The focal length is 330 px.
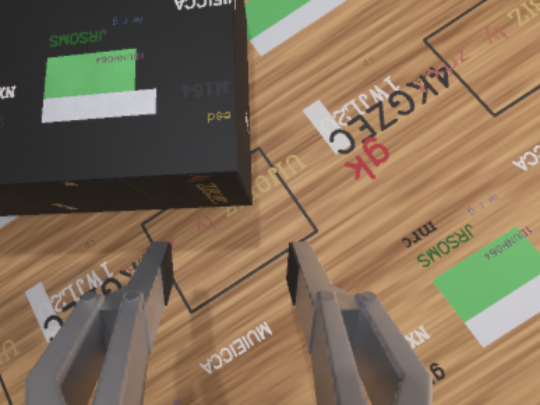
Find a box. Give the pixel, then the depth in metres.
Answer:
(69, 74), 0.155 metres

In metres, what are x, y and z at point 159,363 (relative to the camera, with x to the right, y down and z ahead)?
(-0.074, 0.106, 0.207)

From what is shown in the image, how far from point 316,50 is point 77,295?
24.6 centimetres

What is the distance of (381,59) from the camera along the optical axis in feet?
0.801

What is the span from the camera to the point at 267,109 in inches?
9.41

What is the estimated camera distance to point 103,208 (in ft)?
0.704

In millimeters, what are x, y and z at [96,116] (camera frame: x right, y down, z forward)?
(-85, -42, 151)

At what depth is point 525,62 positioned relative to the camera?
241 millimetres

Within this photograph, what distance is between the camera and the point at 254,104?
0.240m

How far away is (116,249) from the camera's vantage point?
222 mm

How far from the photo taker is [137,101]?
15.2cm

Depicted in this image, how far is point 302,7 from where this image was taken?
25.4 cm
